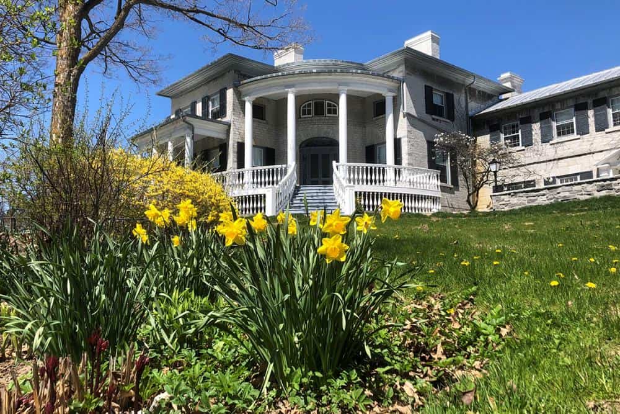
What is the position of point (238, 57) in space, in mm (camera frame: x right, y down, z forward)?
(-3159, -6592, 20109)

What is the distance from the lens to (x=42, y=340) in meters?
2.83

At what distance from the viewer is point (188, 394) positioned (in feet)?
7.25

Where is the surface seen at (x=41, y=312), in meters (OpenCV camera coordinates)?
(-1.67, 0.66, 2.85)

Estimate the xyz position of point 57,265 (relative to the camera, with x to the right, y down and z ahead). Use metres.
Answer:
(-1.55, 0.36, 2.80)

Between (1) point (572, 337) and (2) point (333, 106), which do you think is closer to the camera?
(1) point (572, 337)

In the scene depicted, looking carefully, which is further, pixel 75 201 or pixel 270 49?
pixel 270 49

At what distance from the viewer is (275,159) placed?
70.9ft

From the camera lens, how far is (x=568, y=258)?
5.08 metres

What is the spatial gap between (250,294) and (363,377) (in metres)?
0.79

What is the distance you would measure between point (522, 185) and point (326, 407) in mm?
22252

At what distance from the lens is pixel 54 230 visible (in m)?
4.78

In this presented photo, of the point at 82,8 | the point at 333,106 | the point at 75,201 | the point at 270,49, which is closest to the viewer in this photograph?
the point at 75,201

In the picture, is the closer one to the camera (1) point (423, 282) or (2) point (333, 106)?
(1) point (423, 282)

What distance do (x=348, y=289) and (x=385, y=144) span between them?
60.5ft

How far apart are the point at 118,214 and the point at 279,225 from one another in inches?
171

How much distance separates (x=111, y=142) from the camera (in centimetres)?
634

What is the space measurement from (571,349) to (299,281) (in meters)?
1.62

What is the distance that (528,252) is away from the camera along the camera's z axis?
5828 mm

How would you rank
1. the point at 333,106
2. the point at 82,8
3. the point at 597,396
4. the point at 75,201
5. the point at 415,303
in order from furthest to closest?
the point at 333,106 > the point at 82,8 > the point at 75,201 > the point at 415,303 > the point at 597,396

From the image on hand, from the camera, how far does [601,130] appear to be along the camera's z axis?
19.4 metres

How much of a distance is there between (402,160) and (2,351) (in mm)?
17651

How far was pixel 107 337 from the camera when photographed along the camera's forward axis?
2770mm
